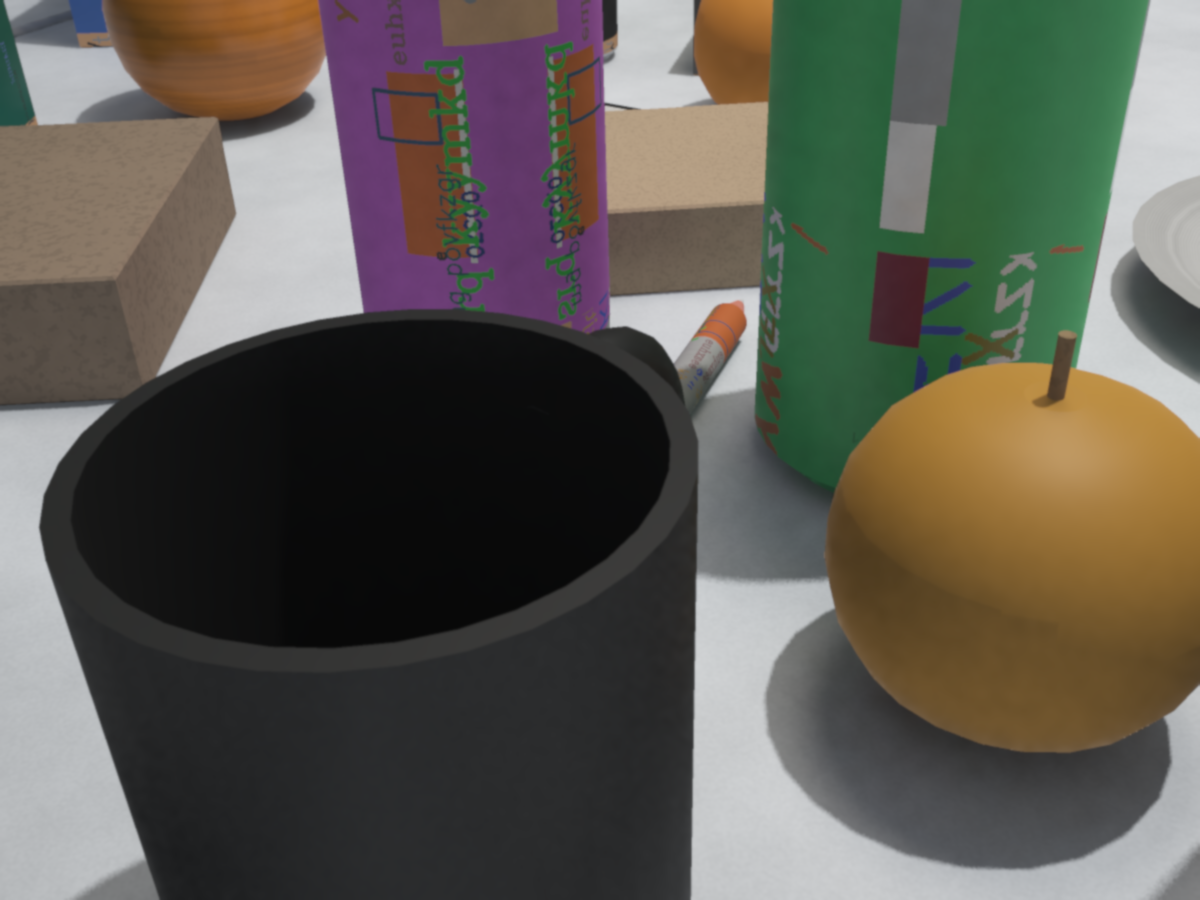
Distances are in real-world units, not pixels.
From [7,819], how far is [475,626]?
4.98 inches

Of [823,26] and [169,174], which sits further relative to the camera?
[169,174]

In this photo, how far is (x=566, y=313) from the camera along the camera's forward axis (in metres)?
0.282

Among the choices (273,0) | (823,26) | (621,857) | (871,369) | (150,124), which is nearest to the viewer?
(621,857)

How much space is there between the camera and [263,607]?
17.3 centimetres

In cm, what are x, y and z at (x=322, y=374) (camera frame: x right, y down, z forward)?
(-3.6, -1.0, 16.2)

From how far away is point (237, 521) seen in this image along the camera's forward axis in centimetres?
16.4

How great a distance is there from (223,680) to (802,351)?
0.531 feet

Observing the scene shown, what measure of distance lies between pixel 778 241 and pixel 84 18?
0.458 metres

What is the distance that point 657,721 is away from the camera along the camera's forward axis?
0.131 m

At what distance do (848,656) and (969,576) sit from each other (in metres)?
0.053

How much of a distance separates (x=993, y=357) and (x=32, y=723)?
0.182 m

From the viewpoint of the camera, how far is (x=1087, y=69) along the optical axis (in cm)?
20.8

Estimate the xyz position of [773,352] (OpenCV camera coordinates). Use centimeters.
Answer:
(3.6, -2.0, 25.7)

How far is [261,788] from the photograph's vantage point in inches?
4.51

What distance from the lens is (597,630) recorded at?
115 mm

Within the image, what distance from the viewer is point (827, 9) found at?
8.33 inches

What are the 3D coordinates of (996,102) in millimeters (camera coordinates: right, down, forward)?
(65, -57, 207)

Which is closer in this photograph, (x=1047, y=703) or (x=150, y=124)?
(x=1047, y=703)

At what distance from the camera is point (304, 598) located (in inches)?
6.98

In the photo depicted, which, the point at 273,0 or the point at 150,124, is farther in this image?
the point at 273,0

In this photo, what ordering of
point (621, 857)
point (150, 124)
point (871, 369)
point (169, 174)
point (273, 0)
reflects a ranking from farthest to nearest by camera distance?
point (273, 0)
point (150, 124)
point (169, 174)
point (871, 369)
point (621, 857)

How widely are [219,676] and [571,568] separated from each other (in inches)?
2.87
